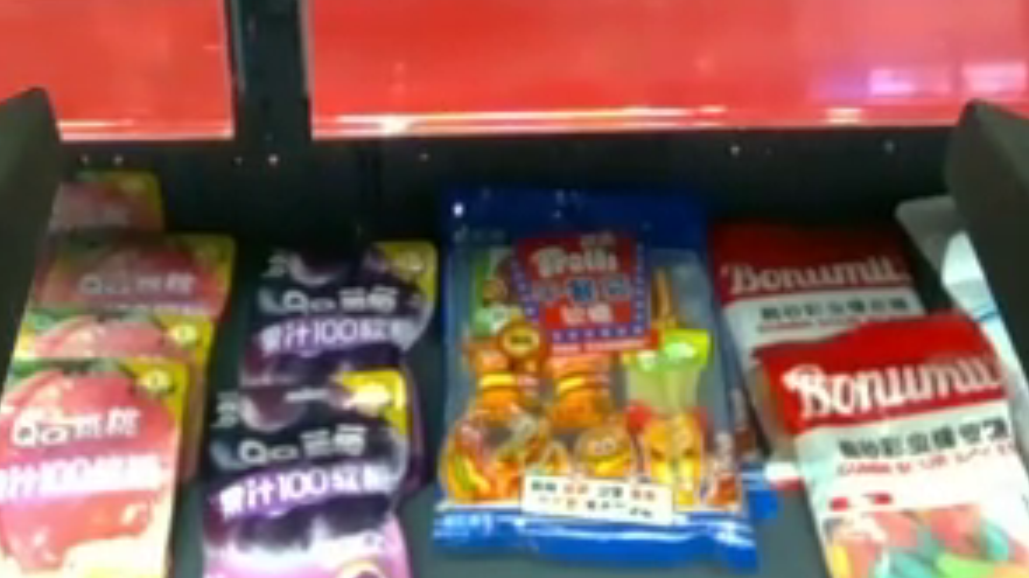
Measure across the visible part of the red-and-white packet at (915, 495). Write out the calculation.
Physical size ≈ 11.4 cm
Edges: (816, 523), (1022, 466)
Apparent size = √((1022 − 816)² + (523 − 466)²) = 214 px
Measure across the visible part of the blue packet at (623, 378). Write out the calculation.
Physical size ≈ 15.9 cm
Edges: (450, 373), (734, 382)
Apparent size = √((734 − 450)² + (382 − 373)²) = 284 px
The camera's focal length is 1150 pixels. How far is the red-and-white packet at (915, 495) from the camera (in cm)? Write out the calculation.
Depth = focal length × physical size / apparent size = 1150 × 11.4 / 214 = 61.3 cm
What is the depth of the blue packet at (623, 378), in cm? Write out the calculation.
Depth = focal length × physical size / apparent size = 1150 × 15.9 / 284 = 64.4 cm
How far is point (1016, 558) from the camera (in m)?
0.583
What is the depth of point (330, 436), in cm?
64.5
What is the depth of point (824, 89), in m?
0.265
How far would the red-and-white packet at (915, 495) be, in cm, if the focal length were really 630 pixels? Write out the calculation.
Depth = focal length × physical size / apparent size = 630 × 11.4 / 214 = 33.6 cm
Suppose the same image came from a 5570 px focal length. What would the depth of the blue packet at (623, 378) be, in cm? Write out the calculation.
Depth = focal length × physical size / apparent size = 5570 × 15.9 / 284 = 311.8 cm
